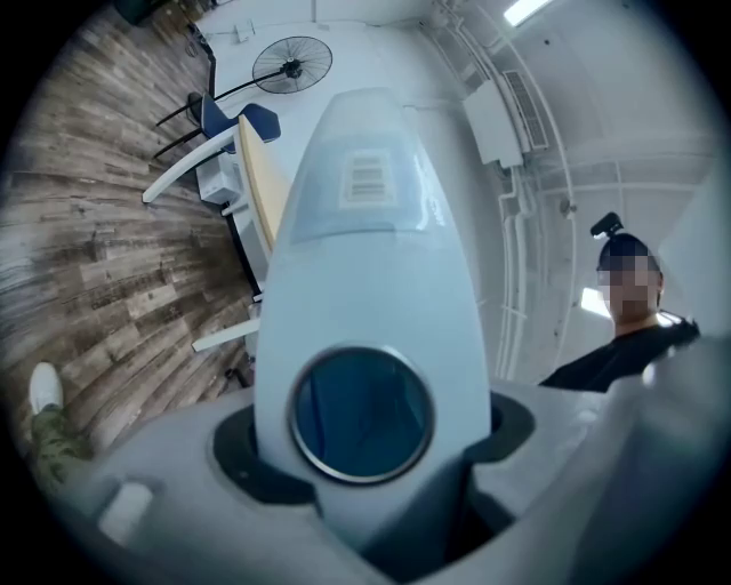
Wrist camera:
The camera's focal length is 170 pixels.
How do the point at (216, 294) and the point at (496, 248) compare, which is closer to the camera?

Of the point at (216, 294) and the point at (496, 248), the one in front from the camera's view is the point at (216, 294).

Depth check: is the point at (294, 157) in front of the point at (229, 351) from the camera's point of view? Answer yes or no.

no

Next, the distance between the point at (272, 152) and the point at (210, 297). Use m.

The real-world distance between the point at (272, 152) and the point at (210, 297) is approximately 1.45m.

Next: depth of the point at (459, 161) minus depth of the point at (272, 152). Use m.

The depth gap between the point at (272, 152) and the farther point at (459, 161) is 0.47m.

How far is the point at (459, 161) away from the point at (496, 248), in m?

Going straight from the point at (459, 161) to the point at (496, 248) covers 1.35m.

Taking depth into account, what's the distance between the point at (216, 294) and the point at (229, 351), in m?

In the real scene, the point at (216, 294) and the point at (229, 351) are separated by 0.47m, point to point.

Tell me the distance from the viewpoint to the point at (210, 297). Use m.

In camera coordinates, the point at (210, 297) has a depth of 1.04m.

